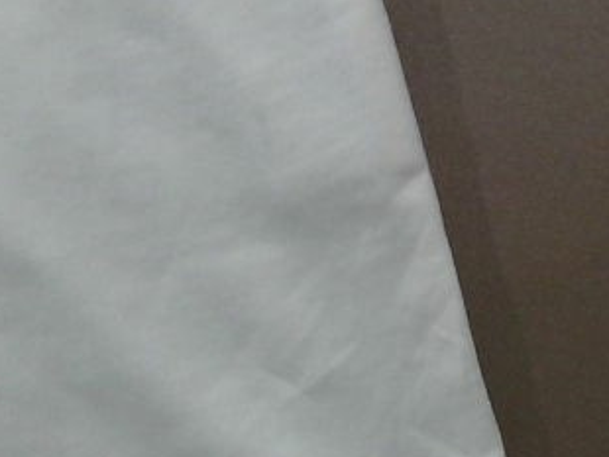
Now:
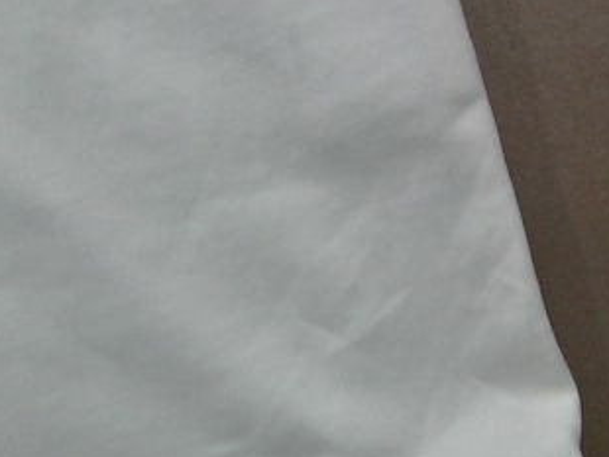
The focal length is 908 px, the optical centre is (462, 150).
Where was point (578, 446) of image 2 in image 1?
out of view
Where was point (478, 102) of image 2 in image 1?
[420, 174]
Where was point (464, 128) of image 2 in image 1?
[408, 197]
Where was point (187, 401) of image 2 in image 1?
[155, 442]
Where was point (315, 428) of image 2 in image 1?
out of view
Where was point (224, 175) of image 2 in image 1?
[196, 236]
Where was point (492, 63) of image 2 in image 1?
[435, 139]
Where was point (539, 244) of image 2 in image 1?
[475, 301]
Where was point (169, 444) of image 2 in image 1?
out of view
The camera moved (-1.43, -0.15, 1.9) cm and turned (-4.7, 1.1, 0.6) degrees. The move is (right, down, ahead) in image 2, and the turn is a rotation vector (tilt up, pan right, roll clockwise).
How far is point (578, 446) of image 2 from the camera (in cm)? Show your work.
Match in image 1: out of view, so can't triangulate
Estimated depth ≈ 15.6 cm
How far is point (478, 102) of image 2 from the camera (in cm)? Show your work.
Match in image 1: (420, 174)
Lens distortion: small
Without the rotation = (420, 174) rotated by (4.7, -1.1, -0.6) degrees = (402, 100)
Parallax in x = 402 - 478 = -76 px
Pixels from centre = 402 - 462 = -60 px
Depth = (focal length * move right - pixels from centre * move ahead) / parallax = (908 * (-1.43) - (-60) * 1.9) / (-76) = (-1298.44 - (-114)) / (-76) = -1184.44 / (-76) = 15.6 cm
